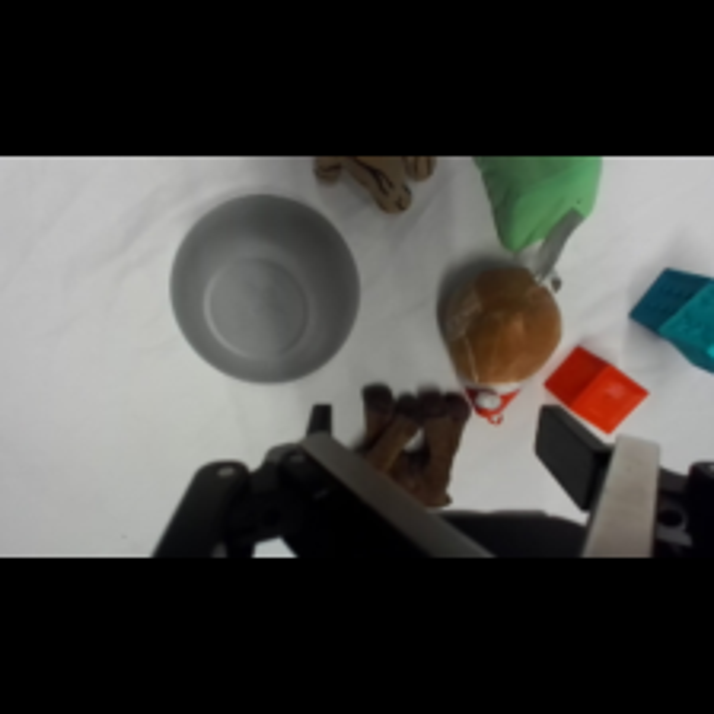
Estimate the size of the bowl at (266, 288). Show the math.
Physical size ≈ 15.2 cm
Edges: (173, 288), (358, 288)
Apparent size = 358 - 173 = 185 px
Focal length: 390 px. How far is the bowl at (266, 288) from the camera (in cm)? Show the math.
Distance from the camera = focal length · physical size / apparent size = 390 · 15.2 / 185 = 32.0 cm
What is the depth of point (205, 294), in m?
0.302
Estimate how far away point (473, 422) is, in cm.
42.7
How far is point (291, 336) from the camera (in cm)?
31.9
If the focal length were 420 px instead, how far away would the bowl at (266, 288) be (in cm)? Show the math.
Distance from the camera = focal length · physical size / apparent size = 420 · 15.2 / 185 = 34.5 cm
